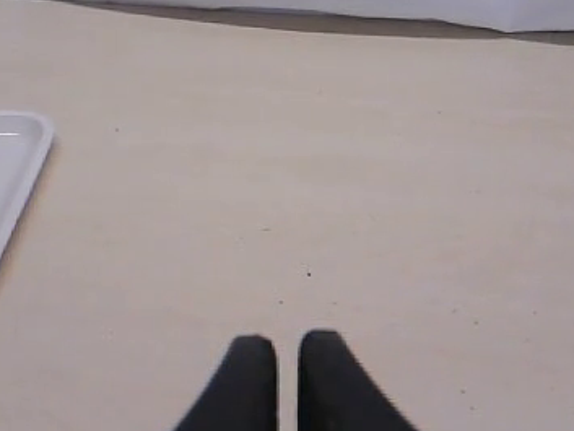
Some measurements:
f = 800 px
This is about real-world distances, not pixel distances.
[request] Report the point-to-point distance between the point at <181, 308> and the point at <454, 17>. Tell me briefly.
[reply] Straight line: 35.2 centimeters.
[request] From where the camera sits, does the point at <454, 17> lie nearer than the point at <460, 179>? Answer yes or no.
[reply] no
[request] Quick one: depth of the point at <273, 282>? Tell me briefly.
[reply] About 41.1 centimeters from the camera.
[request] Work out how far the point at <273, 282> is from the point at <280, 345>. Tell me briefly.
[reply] I get 4.5 centimeters.
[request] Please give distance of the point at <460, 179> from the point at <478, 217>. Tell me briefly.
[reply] I'd say 3.8 centimeters.
